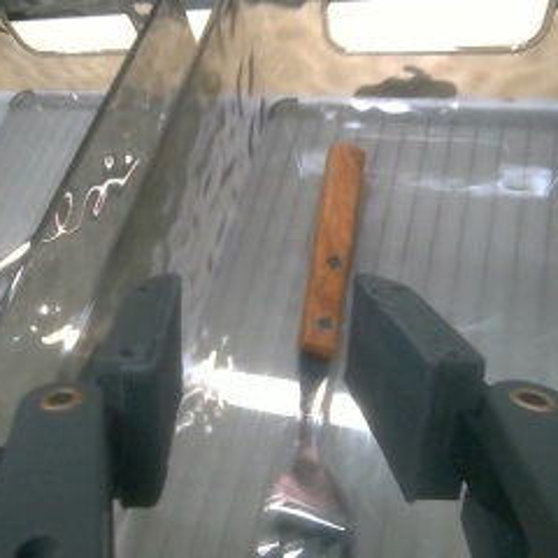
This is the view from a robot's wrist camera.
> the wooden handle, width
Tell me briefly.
Maybe 0.015 metres.
